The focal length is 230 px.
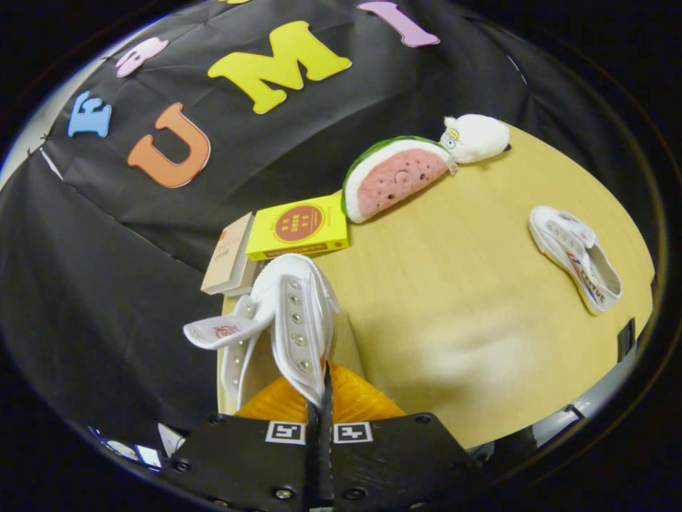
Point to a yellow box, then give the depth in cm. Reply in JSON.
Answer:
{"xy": [300, 228], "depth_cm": 55.6}

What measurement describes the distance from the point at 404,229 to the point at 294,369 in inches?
17.98

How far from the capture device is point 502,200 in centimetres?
39.6

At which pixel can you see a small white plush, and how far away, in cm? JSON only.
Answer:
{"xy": [477, 137], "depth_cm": 39.6}

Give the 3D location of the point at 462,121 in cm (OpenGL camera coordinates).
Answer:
(31.4, 39.0, -41.5)

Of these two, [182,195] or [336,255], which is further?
[182,195]

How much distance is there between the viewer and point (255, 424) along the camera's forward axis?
57 millimetres

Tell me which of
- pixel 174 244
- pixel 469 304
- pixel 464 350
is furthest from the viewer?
pixel 174 244

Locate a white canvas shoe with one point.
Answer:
(285, 321)

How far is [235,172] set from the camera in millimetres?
679

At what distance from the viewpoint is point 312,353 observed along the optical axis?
11.8cm

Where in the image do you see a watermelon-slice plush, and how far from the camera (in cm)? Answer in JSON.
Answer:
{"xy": [394, 175], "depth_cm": 46.9}

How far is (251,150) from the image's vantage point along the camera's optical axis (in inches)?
25.01

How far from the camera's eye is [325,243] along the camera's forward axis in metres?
0.531

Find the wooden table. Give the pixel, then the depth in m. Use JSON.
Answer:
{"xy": [469, 285], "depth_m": 0.348}

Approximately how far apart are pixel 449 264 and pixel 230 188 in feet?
2.427

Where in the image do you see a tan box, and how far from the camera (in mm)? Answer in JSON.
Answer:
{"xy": [229, 256], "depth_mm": 607}

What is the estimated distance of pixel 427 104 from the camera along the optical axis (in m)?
0.575

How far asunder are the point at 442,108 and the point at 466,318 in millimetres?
787

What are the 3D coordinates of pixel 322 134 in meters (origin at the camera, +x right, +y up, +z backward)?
(-0.054, 0.449, -0.636)

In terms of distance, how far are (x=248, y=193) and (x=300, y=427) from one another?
82.8cm

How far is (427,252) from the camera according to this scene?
43.8cm

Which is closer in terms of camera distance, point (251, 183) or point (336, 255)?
point (336, 255)
